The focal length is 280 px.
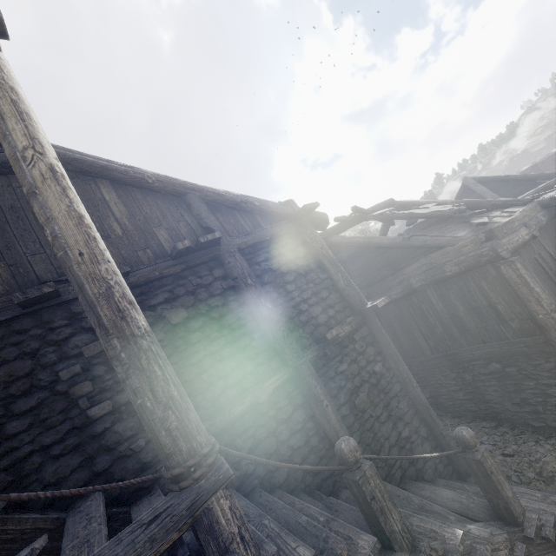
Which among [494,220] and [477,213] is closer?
[494,220]

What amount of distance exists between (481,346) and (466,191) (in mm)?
15508

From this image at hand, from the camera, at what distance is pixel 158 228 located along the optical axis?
5570mm

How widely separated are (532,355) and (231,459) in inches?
301

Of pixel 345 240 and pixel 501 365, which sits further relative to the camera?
pixel 345 240

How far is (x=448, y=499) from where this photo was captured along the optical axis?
4773mm

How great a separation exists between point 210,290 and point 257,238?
1.71 m

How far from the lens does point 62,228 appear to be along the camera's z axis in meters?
2.69

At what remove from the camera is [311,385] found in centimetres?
543

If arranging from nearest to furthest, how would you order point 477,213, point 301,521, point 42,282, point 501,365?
1. point 301,521
2. point 42,282
3. point 501,365
4. point 477,213

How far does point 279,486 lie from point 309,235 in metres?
5.27

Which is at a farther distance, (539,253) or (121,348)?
(539,253)

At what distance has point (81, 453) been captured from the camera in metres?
3.76

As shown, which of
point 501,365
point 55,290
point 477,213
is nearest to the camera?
point 55,290

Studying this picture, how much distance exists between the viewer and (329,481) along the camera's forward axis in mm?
5043

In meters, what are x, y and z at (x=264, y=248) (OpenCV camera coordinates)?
(-0.32, -0.71, 6.56)

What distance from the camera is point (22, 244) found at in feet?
14.4

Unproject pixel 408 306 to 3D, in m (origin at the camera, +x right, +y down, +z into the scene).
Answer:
(4.43, 0.96, 9.41)

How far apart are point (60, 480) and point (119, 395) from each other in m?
1.11

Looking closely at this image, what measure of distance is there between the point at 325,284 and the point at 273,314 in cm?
185

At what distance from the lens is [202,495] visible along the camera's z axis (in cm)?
231

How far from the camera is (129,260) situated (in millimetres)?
5062

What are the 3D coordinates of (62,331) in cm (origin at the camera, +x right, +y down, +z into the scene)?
(-325, 80, 418)
